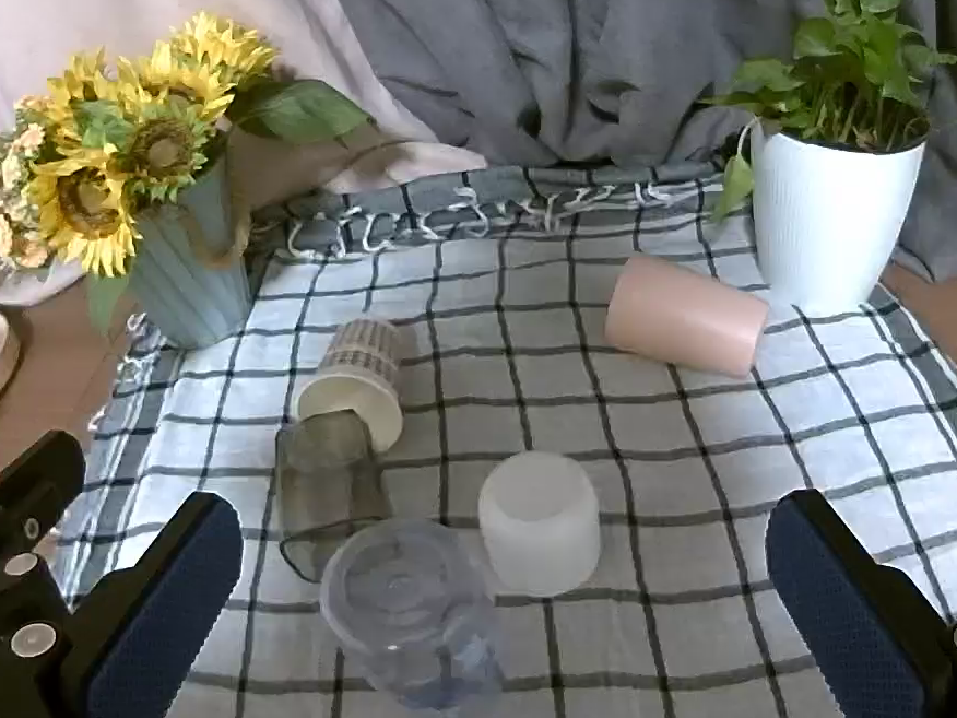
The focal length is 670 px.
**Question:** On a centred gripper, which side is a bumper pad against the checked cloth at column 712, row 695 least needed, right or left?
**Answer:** left

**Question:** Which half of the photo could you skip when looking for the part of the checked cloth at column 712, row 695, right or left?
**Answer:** left

